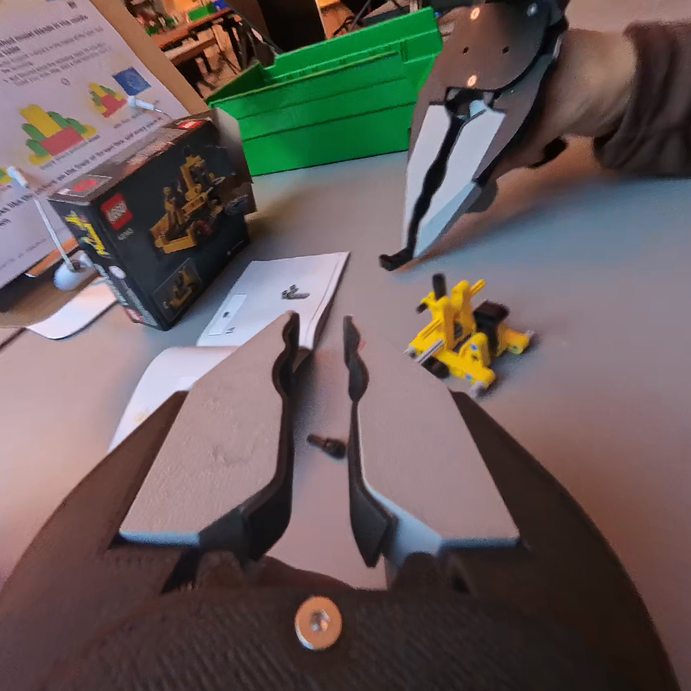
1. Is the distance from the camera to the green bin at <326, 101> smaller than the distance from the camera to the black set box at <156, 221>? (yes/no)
No.
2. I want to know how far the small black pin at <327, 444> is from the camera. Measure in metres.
Looks like 0.209 m.
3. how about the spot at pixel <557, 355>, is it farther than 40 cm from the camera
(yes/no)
No.
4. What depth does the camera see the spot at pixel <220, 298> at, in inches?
Roughly 13.8 in from the viewpoint.
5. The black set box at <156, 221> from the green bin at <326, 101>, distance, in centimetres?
Roughly 27.2 cm.
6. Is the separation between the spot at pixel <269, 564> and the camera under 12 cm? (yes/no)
No.
